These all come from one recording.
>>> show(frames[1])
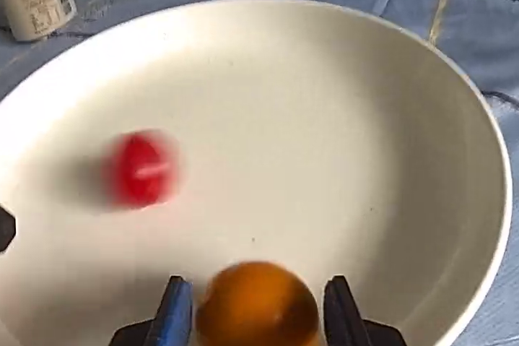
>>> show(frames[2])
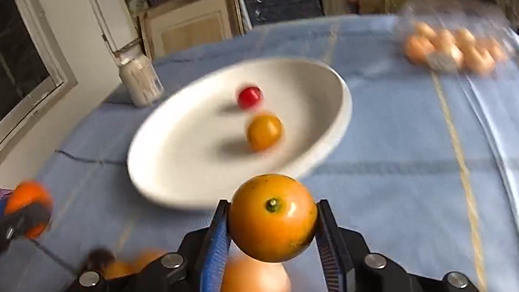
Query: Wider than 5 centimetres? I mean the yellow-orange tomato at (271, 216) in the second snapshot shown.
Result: Nope.
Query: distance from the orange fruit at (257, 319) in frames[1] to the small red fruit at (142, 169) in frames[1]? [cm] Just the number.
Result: 9.2
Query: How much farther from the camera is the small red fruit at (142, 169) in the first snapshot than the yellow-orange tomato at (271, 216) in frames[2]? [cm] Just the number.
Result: 8.5
